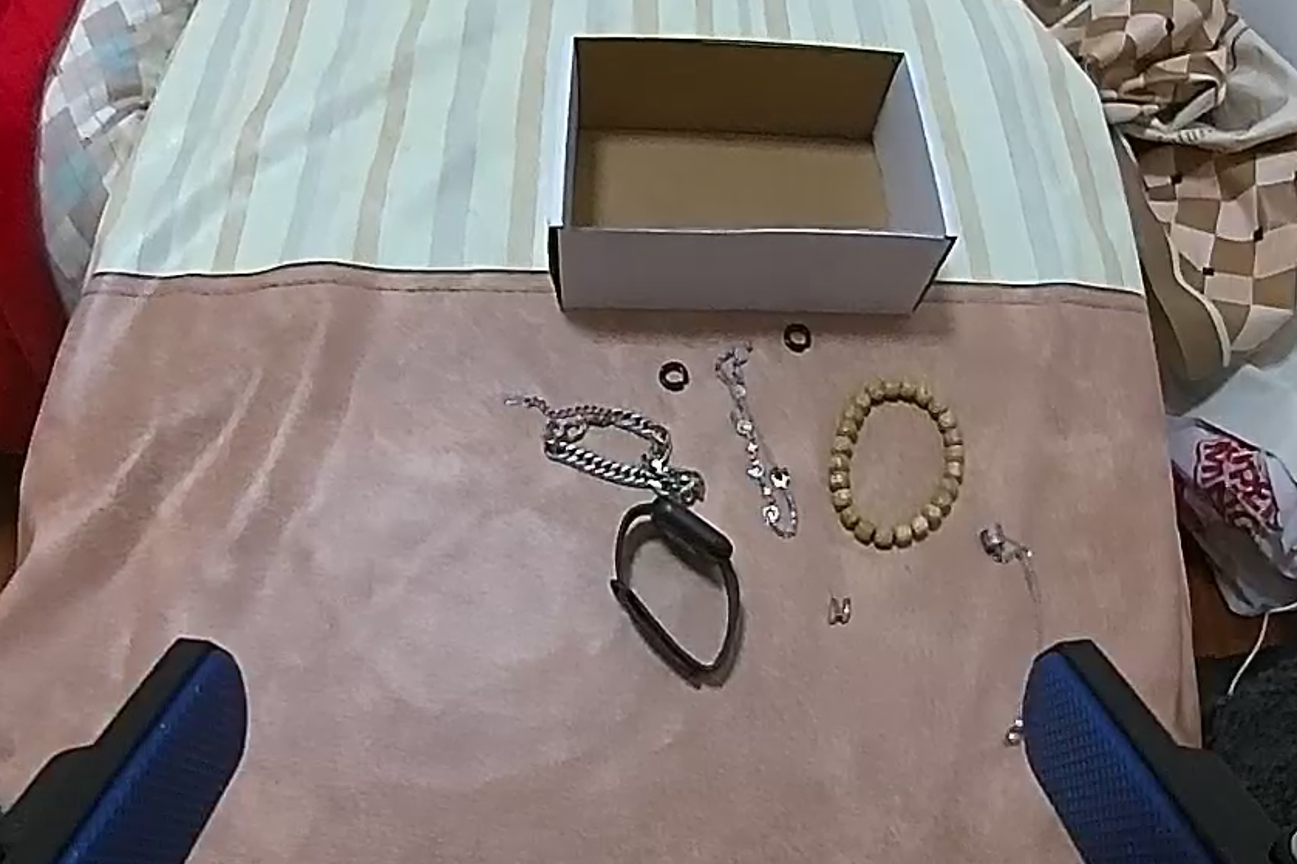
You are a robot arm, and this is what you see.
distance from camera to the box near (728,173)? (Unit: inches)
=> 19.7
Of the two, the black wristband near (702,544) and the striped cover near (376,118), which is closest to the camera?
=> black wristband
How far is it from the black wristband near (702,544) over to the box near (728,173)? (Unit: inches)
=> 8.1
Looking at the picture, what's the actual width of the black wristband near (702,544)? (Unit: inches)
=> 2.0
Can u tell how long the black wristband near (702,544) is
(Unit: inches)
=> 3.3
